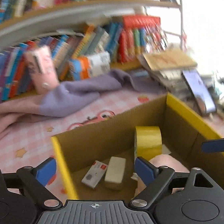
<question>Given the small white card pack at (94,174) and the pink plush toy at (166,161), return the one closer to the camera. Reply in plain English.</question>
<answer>Weighing the small white card pack at (94,174) against the pink plush toy at (166,161) for camera distance, the nearer is the pink plush toy.</answer>
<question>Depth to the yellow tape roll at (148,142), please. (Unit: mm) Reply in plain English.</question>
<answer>The range from the camera to the yellow tape roll at (148,142) is 236 mm.</answer>
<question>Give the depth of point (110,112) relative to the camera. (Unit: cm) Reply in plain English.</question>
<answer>Relative to the camera, point (110,112) sits at a depth of 44.3 cm.</answer>
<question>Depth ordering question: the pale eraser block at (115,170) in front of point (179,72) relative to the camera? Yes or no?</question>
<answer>yes</answer>
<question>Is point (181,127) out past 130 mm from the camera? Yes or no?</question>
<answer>yes</answer>
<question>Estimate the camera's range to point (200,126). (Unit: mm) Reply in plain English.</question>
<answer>The z-distance from the camera to point (200,126) is 228 mm.</answer>
